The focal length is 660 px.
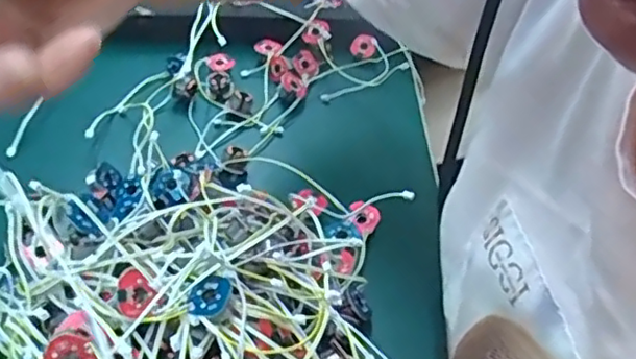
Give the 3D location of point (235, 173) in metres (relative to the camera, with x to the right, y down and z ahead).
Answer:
(-0.053, -0.004, 0.417)

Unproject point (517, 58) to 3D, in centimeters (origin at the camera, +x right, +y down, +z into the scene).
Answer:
(7.9, -4.7, 25.9)

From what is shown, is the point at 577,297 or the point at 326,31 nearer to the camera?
the point at 577,297

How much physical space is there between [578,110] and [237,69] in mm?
313

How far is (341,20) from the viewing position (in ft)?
1.704

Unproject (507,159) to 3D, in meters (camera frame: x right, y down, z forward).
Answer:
(0.075, -0.008, 0.261)

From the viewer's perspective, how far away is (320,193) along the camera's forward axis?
0.395 metres

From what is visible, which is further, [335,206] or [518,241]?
[335,206]

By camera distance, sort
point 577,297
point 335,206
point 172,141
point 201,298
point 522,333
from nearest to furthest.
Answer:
point 577,297
point 522,333
point 201,298
point 335,206
point 172,141

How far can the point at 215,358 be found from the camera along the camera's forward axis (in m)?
0.283

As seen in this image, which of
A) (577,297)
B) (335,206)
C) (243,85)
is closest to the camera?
(577,297)

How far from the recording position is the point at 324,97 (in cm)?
48.8

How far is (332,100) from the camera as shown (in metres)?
0.489

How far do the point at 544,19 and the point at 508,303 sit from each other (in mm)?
108

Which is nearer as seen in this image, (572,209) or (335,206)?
(572,209)

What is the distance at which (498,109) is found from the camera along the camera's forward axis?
26.8 centimetres

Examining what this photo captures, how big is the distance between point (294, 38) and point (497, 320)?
1.037ft

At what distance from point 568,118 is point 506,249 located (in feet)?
0.180

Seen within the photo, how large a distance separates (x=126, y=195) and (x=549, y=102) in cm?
24.3

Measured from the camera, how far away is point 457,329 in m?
0.278

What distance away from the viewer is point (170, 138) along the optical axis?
453 millimetres

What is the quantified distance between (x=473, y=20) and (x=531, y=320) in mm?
142

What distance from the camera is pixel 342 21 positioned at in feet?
1.706
